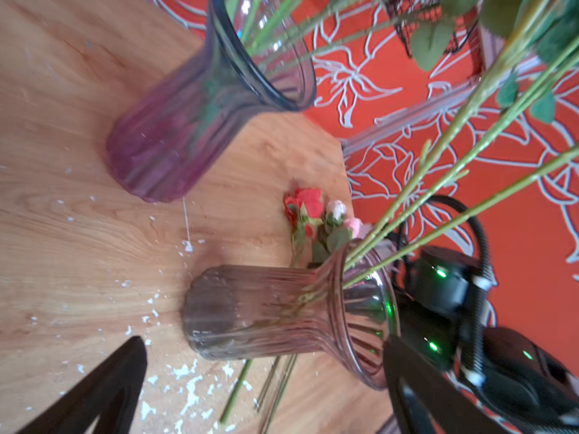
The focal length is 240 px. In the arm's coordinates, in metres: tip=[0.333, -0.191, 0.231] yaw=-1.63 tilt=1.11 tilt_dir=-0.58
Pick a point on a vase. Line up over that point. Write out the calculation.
Vase: pixel (255, 311)
Going straight down, the gripper lands at: (100, 337)
Error right in the image ≈ 0.089 m
Error up in the image ≈ 0.019 m
Image right, in the arm's axes = (cos(yaw), sin(yaw)) = (cos(-1.63), sin(-1.63)) = (-0.059, -0.998)
Image up, in the arm's axes = (-sin(yaw), cos(yaw)) = (0.998, -0.059)
Move = error right × image right + error up × image up = 0.089 × (-0.059, -0.998) + 0.019 × (0.998, -0.059) = (0.014, -0.090) m
Target = tip + move = (0.333, -0.191) + (0.014, -0.090) = (0.347, -0.281) m
Length of the move = √(0.014² + (-0.090)²) = 0.091 m
Already lined up (within 0.02 m)? 0.091 ≥ 0.02, so no
